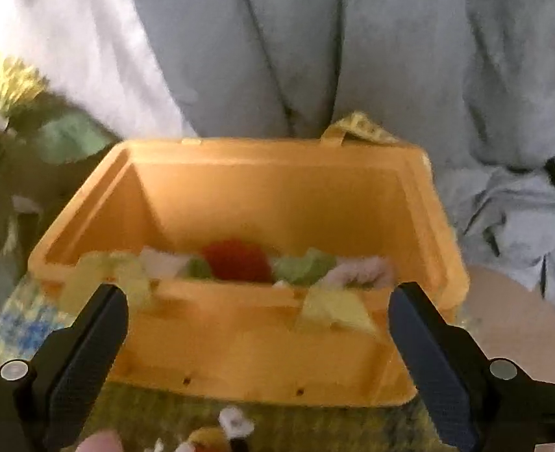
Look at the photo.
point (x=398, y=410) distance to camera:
30 cm
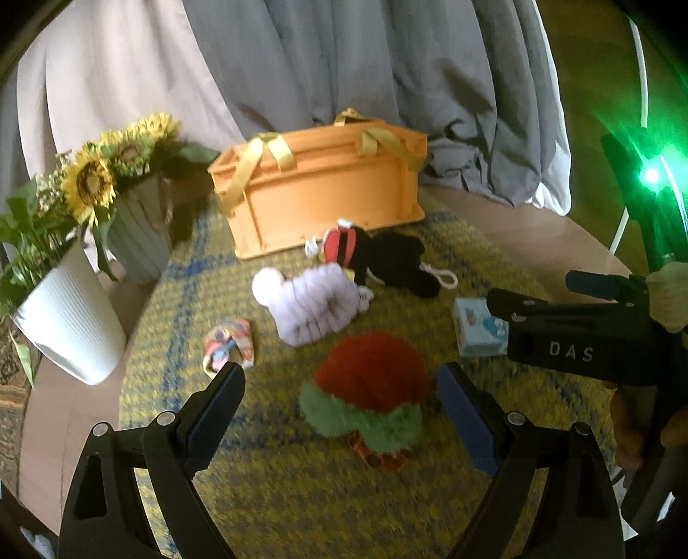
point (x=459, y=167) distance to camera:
49 cm
